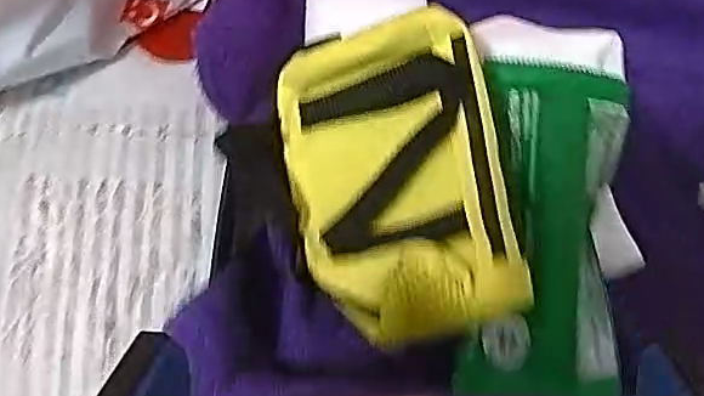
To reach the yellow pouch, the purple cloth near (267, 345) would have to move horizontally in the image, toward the right.
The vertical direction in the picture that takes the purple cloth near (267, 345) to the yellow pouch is up.
